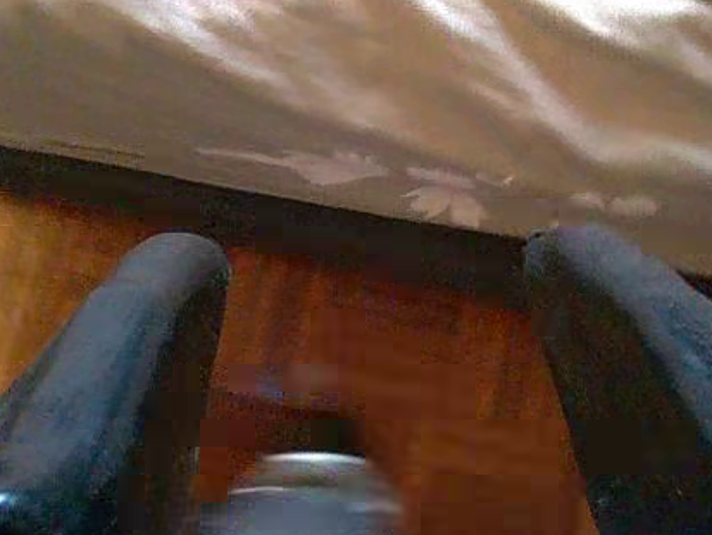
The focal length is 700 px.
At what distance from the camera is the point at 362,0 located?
0.909ft

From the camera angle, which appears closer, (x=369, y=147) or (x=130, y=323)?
(x=130, y=323)

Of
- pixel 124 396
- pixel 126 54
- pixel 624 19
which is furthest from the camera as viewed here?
pixel 126 54

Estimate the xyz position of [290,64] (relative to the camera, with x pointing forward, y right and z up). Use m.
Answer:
(0.302, -0.029, 0.090)

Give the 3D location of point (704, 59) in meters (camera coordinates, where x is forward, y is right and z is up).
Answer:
(0.253, 0.132, 0.078)

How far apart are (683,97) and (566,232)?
203 mm

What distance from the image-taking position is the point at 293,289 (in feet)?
2.283

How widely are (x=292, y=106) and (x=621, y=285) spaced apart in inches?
10.62

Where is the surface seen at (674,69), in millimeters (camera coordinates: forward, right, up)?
(258, 123, 76)

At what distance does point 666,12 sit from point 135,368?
252 mm

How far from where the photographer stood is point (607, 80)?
27.2 cm

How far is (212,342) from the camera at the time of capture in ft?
0.318

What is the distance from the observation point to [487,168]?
32.9 cm

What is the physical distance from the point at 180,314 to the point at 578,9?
0.777 ft

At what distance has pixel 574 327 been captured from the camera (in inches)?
3.48

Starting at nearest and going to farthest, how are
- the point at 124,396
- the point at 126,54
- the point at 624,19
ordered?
the point at 124,396 → the point at 624,19 → the point at 126,54

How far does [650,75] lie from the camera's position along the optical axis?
26.4 centimetres

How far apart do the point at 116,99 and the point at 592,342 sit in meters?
0.330

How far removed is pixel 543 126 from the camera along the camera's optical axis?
0.293 m

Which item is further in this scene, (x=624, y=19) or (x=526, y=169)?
(x=526, y=169)

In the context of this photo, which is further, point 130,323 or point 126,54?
point 126,54

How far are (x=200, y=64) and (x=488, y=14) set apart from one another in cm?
13.0

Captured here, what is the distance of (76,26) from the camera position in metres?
0.302
